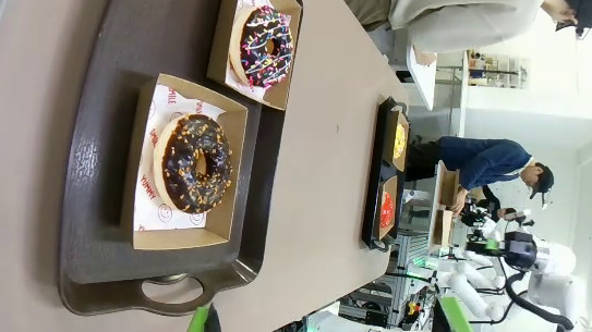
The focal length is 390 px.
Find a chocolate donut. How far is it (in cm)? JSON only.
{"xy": [192, 150], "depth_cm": 33.3}
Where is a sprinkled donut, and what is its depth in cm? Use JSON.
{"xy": [260, 49], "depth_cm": 41.1}
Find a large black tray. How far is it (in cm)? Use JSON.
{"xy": [158, 27], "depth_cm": 32.2}
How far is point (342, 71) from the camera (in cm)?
75.6
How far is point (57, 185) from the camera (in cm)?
25.1
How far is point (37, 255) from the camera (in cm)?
23.6
